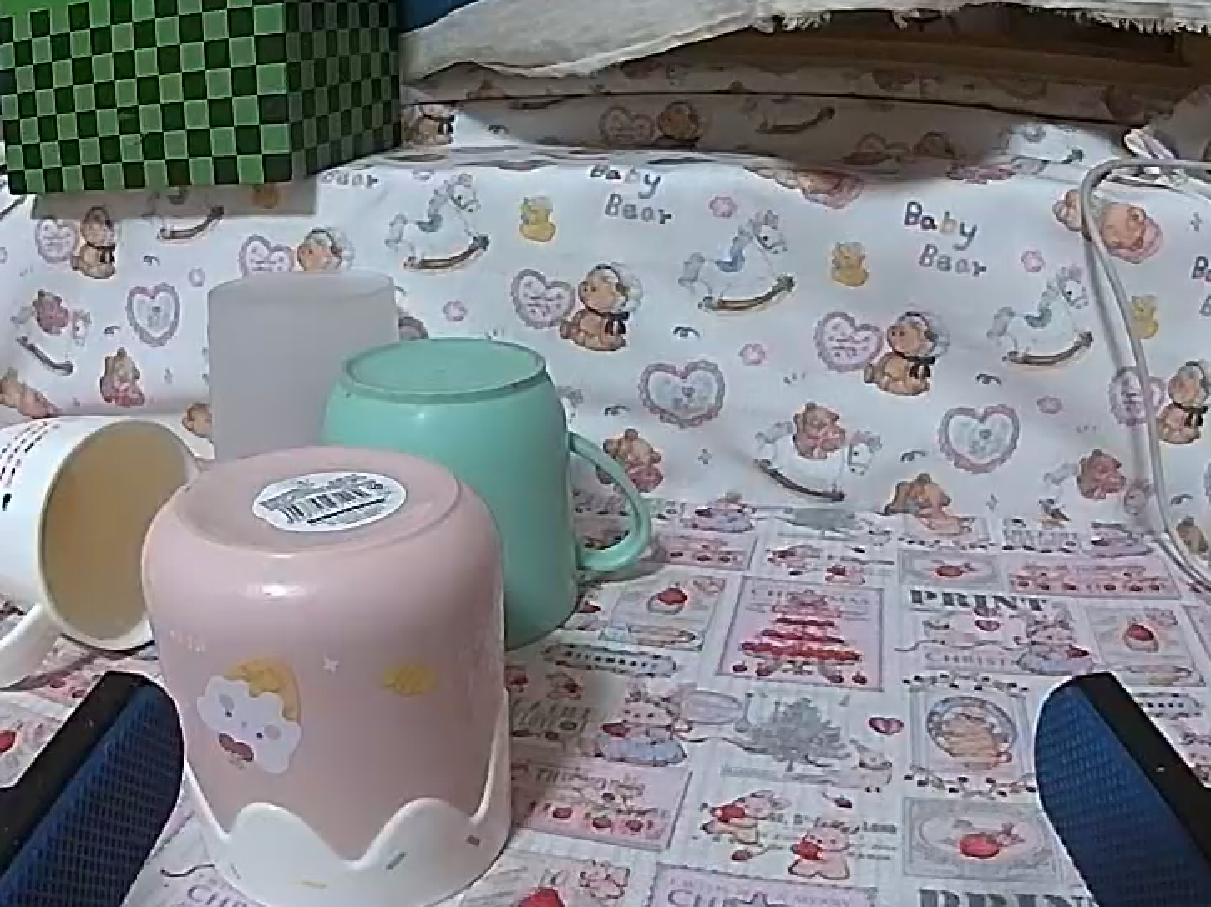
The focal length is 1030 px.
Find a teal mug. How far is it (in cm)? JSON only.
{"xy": [476, 406], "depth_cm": 31.9}
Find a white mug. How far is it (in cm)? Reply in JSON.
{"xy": [59, 505], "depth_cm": 29.3}
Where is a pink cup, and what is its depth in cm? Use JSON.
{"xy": [319, 587], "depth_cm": 19.3}
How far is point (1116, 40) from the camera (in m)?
0.509
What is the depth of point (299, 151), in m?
0.431
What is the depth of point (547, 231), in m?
0.433
